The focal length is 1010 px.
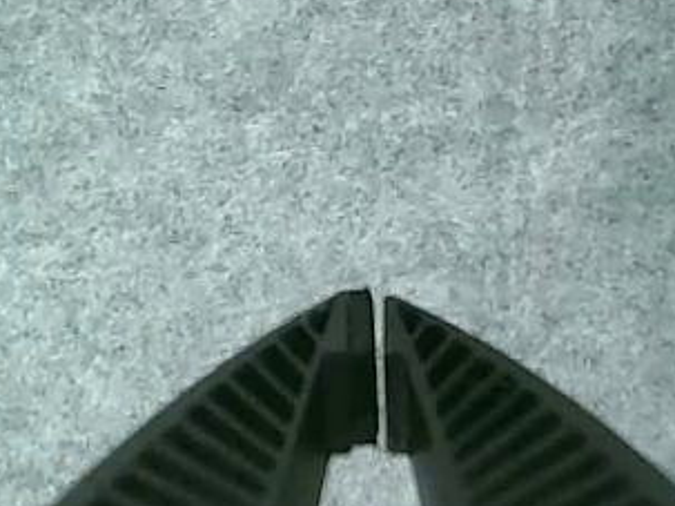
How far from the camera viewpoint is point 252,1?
0.216 metres

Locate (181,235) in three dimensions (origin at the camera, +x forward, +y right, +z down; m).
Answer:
(0.228, -0.034, -0.004)

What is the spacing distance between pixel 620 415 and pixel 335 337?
0.111m

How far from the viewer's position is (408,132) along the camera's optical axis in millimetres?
212

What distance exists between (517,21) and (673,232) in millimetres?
54

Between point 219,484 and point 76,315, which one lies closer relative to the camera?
point 219,484

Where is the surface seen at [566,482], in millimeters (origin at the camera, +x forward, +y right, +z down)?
(97, 21, 21)

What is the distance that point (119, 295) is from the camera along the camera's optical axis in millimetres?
234

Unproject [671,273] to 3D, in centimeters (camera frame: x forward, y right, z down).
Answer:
(20.6, 6.9, 0.4)

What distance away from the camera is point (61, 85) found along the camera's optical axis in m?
0.229

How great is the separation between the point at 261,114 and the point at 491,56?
5.1 cm

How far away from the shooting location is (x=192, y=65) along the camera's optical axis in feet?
0.726

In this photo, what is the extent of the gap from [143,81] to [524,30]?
0.276ft

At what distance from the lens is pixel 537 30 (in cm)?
20.4

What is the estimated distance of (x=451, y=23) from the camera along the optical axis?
0.675ft

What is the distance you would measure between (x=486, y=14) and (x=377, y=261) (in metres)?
0.057

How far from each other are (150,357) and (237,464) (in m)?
0.139

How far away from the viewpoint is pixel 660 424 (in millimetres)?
212

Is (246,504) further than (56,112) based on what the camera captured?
No

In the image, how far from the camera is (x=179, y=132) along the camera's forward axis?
224 millimetres
